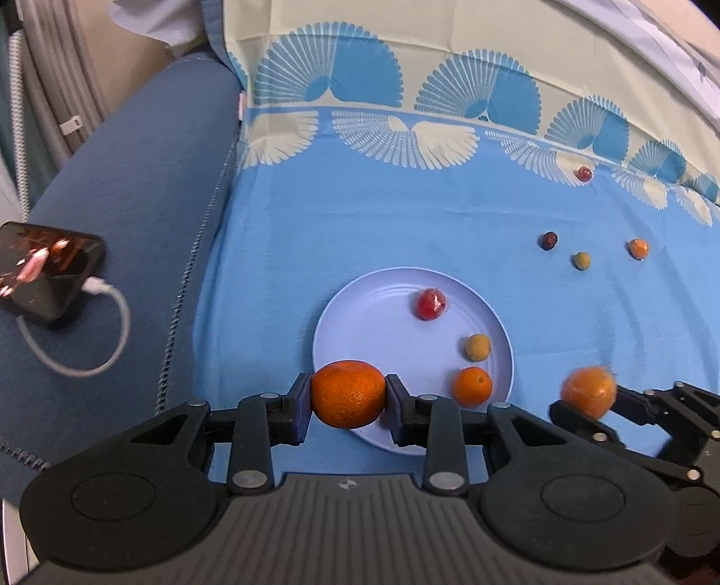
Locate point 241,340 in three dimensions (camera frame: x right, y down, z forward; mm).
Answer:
(-111, 41, 327)

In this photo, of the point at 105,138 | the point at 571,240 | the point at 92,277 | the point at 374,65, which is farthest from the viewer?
the point at 374,65

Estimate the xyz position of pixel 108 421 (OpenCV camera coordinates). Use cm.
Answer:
(-16.8, 8.4, 17.6)

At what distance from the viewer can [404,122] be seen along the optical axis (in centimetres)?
55.1

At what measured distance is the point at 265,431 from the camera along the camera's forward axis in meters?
0.079

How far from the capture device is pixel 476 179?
0.493 metres

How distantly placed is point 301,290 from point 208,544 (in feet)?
1.094

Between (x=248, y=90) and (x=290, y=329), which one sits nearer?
(x=290, y=329)

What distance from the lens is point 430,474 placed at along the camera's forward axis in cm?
6.2

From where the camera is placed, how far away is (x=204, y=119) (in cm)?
37.1

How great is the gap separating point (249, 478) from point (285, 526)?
0.053ft

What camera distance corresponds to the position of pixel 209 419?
9.1cm

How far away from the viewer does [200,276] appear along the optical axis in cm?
35.6

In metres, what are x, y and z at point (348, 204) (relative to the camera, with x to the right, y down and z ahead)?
(-0.003, -0.133, 0.451)

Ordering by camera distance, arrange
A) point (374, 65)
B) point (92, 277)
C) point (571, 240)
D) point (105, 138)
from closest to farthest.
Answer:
point (92, 277)
point (105, 138)
point (571, 240)
point (374, 65)

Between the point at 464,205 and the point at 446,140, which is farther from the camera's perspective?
the point at 446,140

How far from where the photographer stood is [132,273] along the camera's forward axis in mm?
228

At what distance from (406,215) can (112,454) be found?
43.5 cm

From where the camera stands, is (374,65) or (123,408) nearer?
(123,408)

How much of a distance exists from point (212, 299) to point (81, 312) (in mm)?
173

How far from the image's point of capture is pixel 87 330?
0.176 m

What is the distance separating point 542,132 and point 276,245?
0.600m

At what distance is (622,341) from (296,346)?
41.9cm
